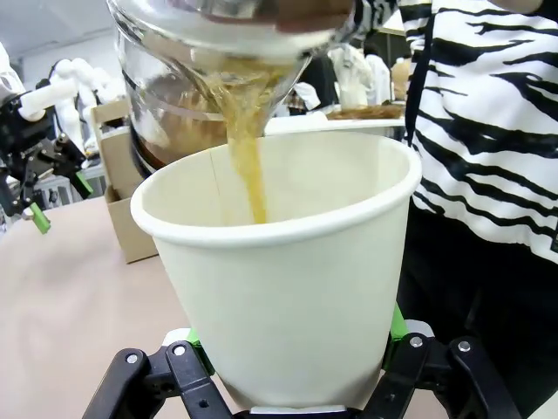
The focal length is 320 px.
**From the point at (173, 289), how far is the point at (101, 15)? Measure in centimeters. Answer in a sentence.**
In the real scene, the point at (173, 289) and the point at (101, 15) are separated by 560.2cm, point to point.

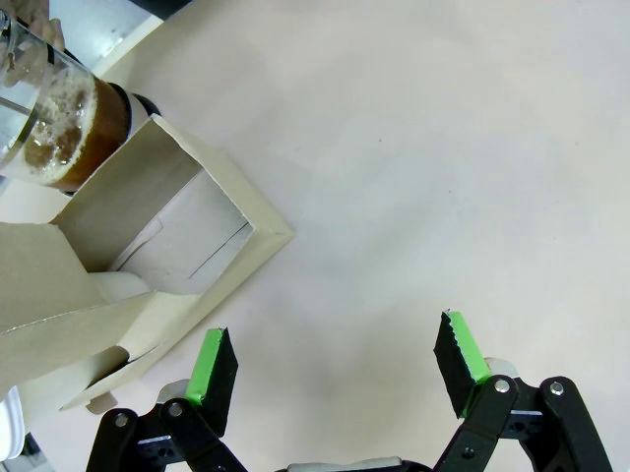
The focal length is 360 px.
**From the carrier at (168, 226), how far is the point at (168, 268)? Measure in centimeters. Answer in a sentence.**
In the real scene, the carrier at (168, 226) and the point at (168, 268) are separated by 3.2cm, point to point.

